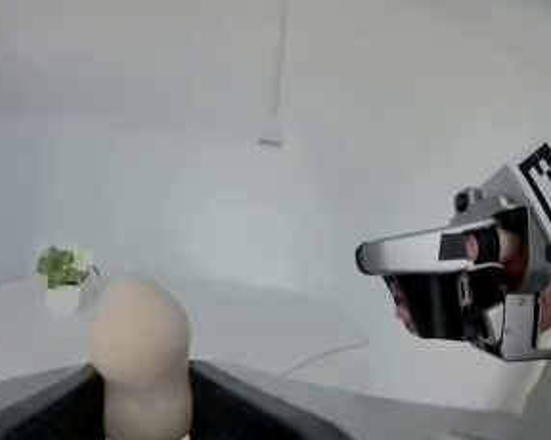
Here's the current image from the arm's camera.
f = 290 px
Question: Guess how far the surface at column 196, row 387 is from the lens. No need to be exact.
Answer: About 10 centimetres.

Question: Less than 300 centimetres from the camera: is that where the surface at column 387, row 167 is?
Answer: Yes.

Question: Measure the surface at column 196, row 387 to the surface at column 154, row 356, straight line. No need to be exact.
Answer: About 2 centimetres.

